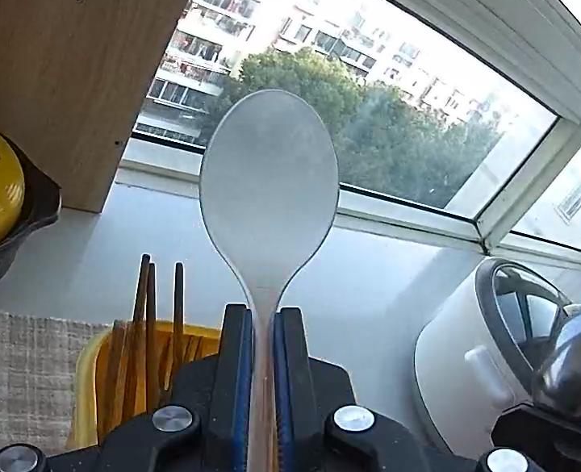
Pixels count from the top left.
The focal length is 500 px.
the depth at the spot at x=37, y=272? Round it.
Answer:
39 centimeters
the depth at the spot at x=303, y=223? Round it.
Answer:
13 centimeters
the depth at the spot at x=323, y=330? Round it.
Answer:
54 centimeters
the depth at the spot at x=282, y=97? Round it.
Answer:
13 centimeters
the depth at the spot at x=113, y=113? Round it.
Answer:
42 centimeters
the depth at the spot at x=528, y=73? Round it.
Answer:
66 centimeters
